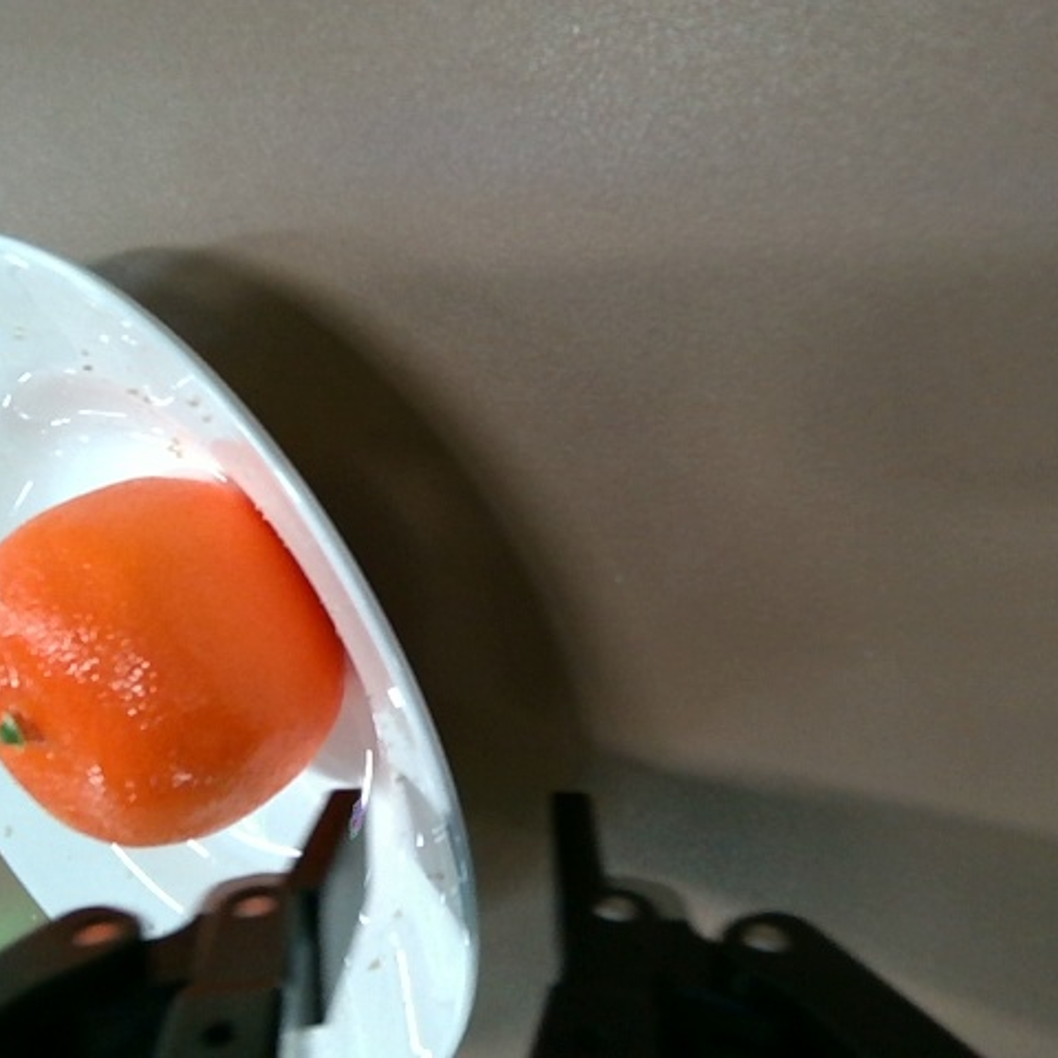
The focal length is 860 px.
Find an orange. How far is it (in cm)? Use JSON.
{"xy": [150, 660], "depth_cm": 15.0}
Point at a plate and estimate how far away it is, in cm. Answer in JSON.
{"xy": [5, 386], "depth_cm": 20.2}
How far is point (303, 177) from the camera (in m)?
0.156
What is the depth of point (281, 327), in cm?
17.2
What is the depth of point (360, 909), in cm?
16.6
